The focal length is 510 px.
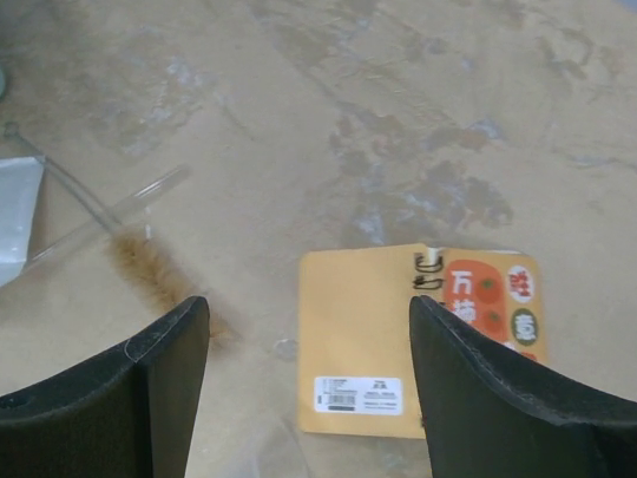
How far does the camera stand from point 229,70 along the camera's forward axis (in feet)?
1.128

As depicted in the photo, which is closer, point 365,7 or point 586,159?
point 586,159

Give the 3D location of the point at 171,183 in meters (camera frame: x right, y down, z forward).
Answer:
(-0.093, -0.035, 0.324)

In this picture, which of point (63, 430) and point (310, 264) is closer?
point (63, 430)

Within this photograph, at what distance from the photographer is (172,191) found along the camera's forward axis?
323mm

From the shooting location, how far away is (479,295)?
287 mm

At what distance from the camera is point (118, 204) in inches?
12.60

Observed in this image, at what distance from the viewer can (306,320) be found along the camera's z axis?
0.993ft

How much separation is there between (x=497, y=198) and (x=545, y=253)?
4.5cm

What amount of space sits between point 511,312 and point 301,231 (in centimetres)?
13.3

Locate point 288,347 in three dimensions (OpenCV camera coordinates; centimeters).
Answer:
(-1.8, 6.4, 30.2)

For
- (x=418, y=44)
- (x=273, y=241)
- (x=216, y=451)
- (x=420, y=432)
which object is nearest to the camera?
(x=420, y=432)

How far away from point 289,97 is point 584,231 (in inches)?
8.18

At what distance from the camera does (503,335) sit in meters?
0.288

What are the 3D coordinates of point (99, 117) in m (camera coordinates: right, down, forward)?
(-0.143, -0.079, 0.334)

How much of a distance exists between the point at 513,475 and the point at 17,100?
14.51 inches

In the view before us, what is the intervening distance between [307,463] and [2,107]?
0.297 metres

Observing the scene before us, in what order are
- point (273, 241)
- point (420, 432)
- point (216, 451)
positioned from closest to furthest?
point (420, 432)
point (216, 451)
point (273, 241)

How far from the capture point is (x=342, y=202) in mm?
324

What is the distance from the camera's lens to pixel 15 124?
1.086 ft

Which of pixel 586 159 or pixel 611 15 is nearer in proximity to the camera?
pixel 586 159

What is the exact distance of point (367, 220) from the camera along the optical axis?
0.322 metres
